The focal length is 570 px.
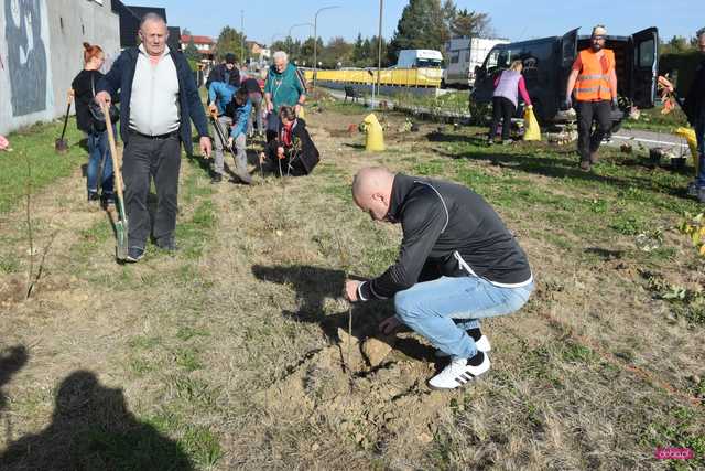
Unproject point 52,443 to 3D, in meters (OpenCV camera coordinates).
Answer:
(-1.35, 0.94, 2.57)

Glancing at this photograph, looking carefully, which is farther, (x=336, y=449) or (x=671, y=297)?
(x=671, y=297)

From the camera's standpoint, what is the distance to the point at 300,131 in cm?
825

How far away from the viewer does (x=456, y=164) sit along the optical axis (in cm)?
938

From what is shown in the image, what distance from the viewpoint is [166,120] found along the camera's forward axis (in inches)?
183

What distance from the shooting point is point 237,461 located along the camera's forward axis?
8.26 feet

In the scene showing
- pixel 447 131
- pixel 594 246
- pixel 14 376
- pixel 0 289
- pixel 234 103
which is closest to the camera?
pixel 14 376

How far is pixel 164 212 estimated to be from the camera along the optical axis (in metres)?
5.02

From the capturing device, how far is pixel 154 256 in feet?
16.2

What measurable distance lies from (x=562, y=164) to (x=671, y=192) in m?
2.10

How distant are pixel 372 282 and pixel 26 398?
184 centimetres

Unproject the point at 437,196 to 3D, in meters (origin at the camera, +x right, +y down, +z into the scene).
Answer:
(0.39, -0.18, 2.60)

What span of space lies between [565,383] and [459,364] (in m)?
0.61

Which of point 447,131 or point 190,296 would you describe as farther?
point 447,131

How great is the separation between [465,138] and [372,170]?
1073 centimetres

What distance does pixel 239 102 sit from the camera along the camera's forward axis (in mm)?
7996

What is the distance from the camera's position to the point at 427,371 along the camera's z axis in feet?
10.4

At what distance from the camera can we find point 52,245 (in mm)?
5062

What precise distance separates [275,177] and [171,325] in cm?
510

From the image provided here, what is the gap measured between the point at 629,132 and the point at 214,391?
15088mm

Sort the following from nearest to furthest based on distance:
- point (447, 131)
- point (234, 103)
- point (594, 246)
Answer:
point (594, 246)
point (234, 103)
point (447, 131)

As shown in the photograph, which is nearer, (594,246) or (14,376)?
(14,376)

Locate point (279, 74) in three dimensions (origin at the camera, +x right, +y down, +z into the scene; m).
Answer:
(-1.05, -2.31, 8.16)
